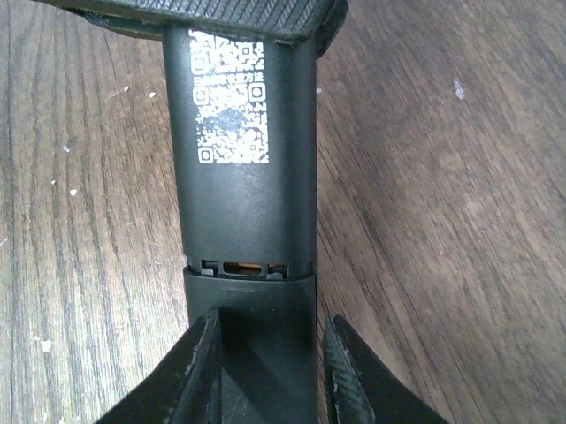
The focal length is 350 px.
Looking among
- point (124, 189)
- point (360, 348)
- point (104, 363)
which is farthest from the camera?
point (124, 189)

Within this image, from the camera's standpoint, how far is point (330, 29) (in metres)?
0.088

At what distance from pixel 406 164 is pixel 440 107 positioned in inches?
1.18

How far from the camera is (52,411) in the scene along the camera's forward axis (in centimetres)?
13.4

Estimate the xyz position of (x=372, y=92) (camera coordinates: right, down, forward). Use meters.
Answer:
(0.040, -0.053, 0.151)

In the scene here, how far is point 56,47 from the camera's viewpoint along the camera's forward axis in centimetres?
19.9

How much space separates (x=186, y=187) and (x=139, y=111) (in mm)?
104

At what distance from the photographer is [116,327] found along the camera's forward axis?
0.140 meters

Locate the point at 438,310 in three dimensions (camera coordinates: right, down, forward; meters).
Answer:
(0.055, 0.034, 0.120)

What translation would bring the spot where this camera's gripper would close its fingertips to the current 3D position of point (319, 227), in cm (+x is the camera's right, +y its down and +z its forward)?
(1.4, -2.8, 4.2)

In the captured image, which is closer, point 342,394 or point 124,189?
point 342,394

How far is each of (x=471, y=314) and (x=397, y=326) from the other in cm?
2.5

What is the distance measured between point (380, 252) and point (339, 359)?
57 mm

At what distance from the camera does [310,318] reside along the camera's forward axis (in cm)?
9.1

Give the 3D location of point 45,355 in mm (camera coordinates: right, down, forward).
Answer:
(-98, 60, 142)

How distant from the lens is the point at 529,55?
14.2cm

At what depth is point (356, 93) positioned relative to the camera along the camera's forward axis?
152 mm

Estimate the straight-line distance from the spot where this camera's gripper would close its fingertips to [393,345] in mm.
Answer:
46

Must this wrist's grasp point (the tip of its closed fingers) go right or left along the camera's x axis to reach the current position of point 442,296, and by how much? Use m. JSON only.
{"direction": "right", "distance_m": 0.055}

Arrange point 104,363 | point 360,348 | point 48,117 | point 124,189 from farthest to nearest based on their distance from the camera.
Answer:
point 48,117
point 124,189
point 104,363
point 360,348

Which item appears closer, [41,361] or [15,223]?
[41,361]

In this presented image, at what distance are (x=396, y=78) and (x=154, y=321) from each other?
145mm

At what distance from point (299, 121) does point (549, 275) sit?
10.3cm

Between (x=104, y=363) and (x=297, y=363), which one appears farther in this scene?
(x=104, y=363)

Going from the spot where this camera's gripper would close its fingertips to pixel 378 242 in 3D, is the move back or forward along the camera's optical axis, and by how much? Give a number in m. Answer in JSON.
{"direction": "forward", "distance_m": 0.035}

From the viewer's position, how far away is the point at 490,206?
127 millimetres

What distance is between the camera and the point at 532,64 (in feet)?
0.462
